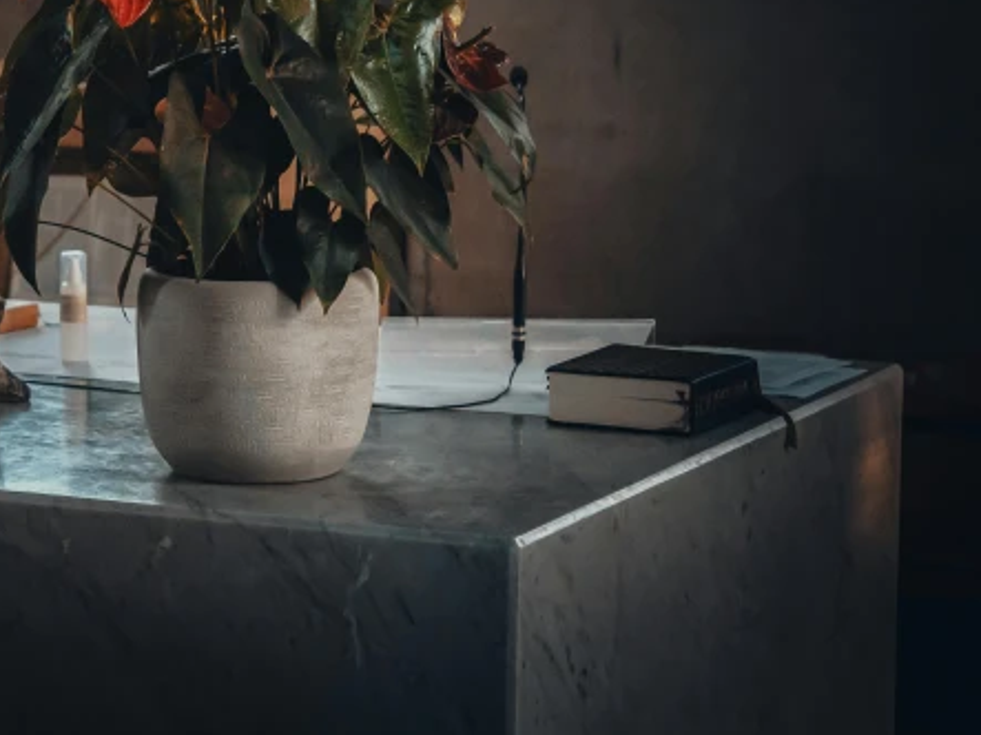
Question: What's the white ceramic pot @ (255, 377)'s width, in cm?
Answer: Looks like 17.6 cm.

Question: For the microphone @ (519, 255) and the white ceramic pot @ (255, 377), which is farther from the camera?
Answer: The microphone.

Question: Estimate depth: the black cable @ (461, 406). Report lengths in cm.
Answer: 254.8 cm.

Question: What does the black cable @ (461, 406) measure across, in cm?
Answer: Maybe 0.5 cm.

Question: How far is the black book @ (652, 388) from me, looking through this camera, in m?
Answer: 2.403 m.

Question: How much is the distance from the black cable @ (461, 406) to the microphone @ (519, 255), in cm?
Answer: About 20.8 cm apart.

